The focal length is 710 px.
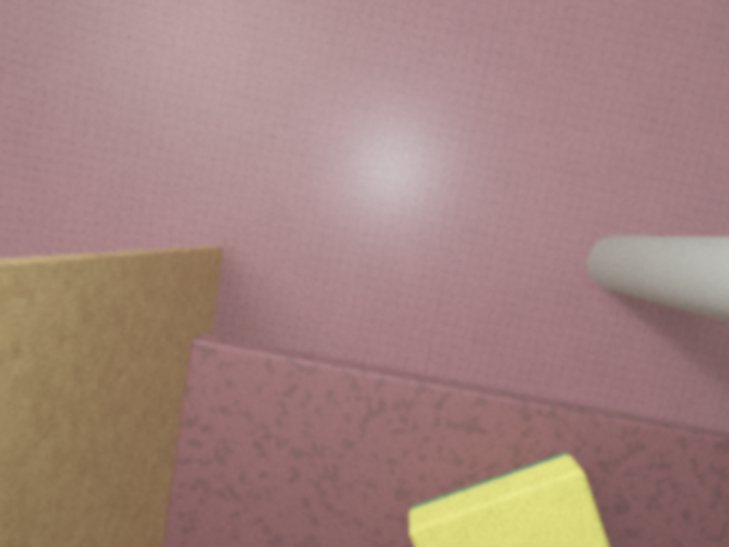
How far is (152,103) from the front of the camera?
121.0 centimetres

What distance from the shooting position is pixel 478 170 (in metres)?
1.19

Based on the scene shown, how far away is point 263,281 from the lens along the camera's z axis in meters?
1.22

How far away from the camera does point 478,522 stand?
0.41m

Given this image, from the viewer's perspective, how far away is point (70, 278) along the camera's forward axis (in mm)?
667

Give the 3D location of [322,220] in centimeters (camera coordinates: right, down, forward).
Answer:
(-6.9, -8.6, 120.6)

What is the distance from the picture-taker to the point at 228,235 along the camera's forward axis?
1215 millimetres

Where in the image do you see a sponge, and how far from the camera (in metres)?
(510, 541), 0.408 metres

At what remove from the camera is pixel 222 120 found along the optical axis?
1205 millimetres

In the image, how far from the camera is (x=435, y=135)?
118.8 cm

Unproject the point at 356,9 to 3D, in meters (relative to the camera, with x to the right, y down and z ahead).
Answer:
(-0.010, -0.416, 1.184)
